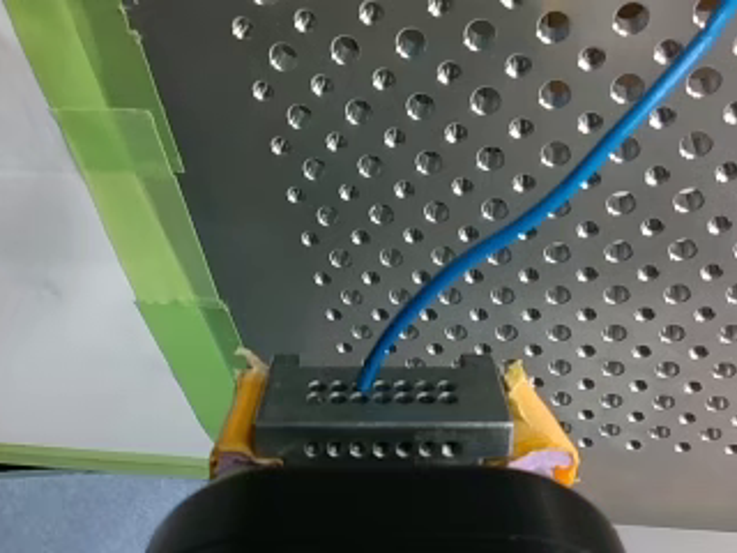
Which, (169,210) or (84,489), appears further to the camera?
(84,489)

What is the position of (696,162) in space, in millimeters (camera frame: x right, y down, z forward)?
(100, -35, 213)

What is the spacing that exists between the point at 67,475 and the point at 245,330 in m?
0.220

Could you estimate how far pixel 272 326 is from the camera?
0.998 ft

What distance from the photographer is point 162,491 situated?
44.0 centimetres

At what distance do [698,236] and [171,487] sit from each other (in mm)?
345

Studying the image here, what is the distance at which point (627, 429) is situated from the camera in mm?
304

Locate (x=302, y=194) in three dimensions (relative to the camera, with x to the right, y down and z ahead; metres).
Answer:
(-0.024, -0.030, 0.253)

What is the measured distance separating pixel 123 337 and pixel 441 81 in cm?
20.6

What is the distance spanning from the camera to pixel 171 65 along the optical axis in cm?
22.7

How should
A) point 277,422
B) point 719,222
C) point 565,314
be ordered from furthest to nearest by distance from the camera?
1. point 565,314
2. point 719,222
3. point 277,422

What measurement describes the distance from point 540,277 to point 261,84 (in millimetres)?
120

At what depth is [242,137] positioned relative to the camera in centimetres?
24.0

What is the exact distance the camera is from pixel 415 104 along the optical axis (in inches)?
8.70

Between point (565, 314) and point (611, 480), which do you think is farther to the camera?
point (611, 480)

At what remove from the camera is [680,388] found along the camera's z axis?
0.280m

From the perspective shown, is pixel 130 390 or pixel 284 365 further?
pixel 130 390

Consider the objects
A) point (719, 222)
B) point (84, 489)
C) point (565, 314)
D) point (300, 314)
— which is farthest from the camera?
point (84, 489)

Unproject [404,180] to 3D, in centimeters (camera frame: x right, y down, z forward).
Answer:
(1.2, -3.3, 24.0)

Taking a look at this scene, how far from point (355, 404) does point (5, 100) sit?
211 millimetres

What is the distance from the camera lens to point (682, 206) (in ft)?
0.742

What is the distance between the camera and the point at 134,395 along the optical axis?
14.49 inches

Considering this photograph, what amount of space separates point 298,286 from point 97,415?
180 millimetres
